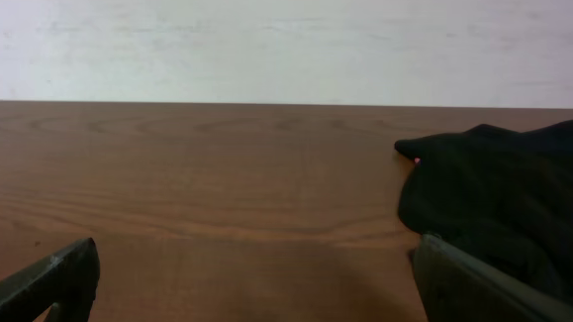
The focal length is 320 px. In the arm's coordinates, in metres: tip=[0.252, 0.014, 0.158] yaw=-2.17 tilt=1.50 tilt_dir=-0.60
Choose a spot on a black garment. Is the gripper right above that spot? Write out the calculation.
Black garment: at (494, 192)
Spot straight below the gripper: below the image
Error right in the image ~ 0.256 m
Error up in the image ~ 0.215 m
Image right, in the arm's axes = (cos(yaw), sin(yaw)) = (cos(-2.17), sin(-2.17)) = (-0.564, -0.826)
Image up, in the arm's axes = (-sin(yaw), cos(yaw)) = (0.826, -0.564)
Move = error right * image right + error up * image up = 0.256 * (-0.564, -0.826) + 0.215 * (0.826, -0.564) = (0.033, -0.333) m
New position = tip + move = (0.252, 0.014) + (0.033, -0.333) = (0.285, -0.319) m
Distance to move = sqrt(0.033**2 + (-0.333)**2) = 0.335 m
Lined up (within 0.02 m)? 0.335 >= 0.02, so no
